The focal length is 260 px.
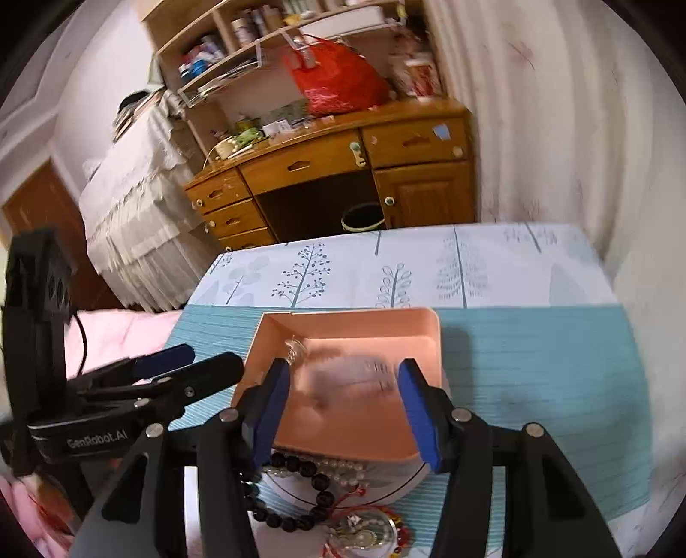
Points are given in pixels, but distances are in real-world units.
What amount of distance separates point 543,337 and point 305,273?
31.6 cm

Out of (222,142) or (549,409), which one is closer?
(549,409)

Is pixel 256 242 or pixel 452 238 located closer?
pixel 452 238

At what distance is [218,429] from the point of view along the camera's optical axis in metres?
0.067

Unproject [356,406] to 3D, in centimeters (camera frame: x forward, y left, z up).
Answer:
(22.3, -1.1, -10.1)

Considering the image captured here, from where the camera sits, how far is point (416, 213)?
92.0 centimetres

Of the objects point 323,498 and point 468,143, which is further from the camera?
point 468,143

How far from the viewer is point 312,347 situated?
281mm

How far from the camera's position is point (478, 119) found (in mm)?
536

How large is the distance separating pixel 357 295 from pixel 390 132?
2.153ft

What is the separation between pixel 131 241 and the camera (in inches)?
45.92

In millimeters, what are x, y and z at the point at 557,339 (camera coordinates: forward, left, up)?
(195, -212, -44)

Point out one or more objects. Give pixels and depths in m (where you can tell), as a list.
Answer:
- bead bracelet (291, 493)
- tray (424, 343): 0.245 m

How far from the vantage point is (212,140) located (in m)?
1.092

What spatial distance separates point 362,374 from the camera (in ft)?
0.800

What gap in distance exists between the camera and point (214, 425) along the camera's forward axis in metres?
0.068

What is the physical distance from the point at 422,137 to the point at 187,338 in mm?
822
